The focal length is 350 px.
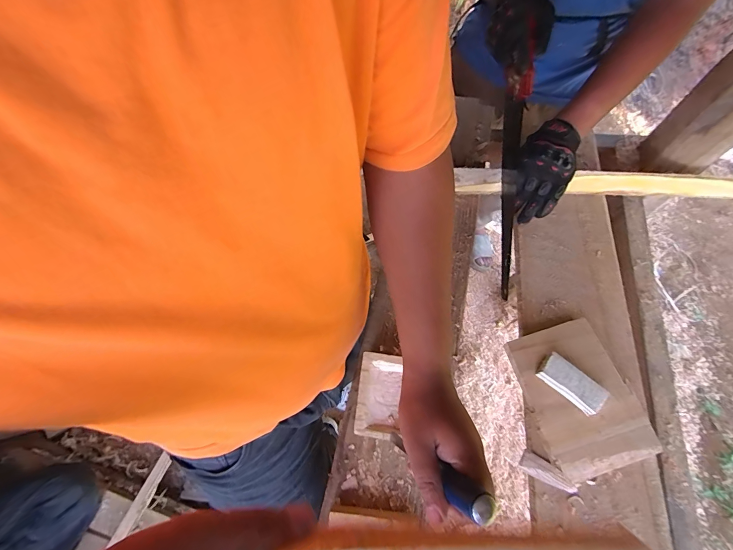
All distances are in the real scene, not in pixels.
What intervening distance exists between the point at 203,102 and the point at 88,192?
0.059 m

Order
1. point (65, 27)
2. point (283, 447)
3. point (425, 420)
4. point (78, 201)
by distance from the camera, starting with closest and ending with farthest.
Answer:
point (65, 27) → point (78, 201) → point (425, 420) → point (283, 447)

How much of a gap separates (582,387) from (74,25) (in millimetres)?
603

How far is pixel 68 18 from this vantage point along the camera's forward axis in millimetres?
115

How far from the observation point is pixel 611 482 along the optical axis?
49.0cm

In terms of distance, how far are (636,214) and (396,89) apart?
0.650 metres

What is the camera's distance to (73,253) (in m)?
0.146

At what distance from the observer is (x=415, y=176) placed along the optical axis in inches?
12.57

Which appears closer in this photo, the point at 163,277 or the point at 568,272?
the point at 163,277

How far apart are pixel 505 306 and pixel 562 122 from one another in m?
0.928

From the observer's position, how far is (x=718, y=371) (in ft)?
6.341

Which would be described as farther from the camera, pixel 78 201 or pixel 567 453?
pixel 567 453

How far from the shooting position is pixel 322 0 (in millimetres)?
153

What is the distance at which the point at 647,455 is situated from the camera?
49.3cm

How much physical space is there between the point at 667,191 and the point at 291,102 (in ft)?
2.519

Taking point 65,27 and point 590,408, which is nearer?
point 65,27

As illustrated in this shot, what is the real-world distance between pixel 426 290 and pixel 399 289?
0.082 ft

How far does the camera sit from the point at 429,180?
0.319 metres

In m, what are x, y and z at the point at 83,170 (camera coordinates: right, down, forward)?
(-0.107, -0.040, 0.134)

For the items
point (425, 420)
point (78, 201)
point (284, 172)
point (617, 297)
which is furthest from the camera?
point (617, 297)

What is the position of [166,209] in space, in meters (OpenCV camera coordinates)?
(-0.092, -0.030, 0.164)

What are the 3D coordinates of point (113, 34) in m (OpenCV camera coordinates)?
(-0.088, -0.083, 0.123)

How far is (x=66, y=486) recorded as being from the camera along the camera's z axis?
36.45 inches
